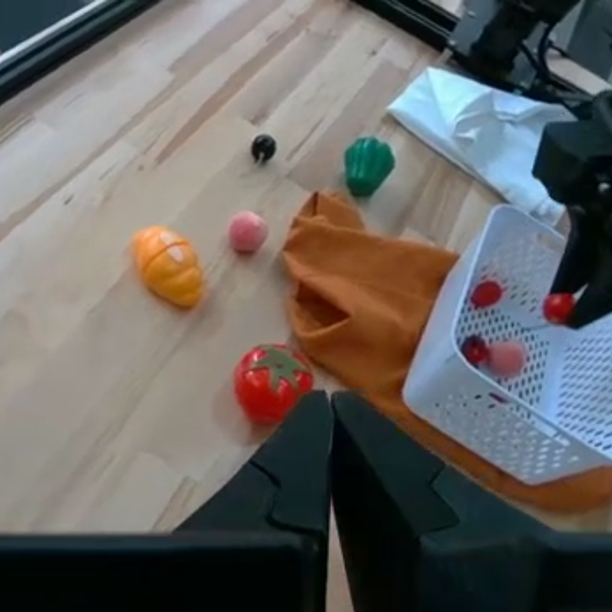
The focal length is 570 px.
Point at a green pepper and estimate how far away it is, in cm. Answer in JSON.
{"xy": [370, 164], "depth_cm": 54.4}
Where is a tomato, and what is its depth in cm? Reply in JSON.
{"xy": [271, 380], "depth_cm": 37.5}
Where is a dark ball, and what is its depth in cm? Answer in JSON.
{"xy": [264, 148], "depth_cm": 53.9}
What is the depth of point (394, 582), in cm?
6.6
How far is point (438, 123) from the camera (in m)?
0.650
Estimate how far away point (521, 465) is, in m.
0.411
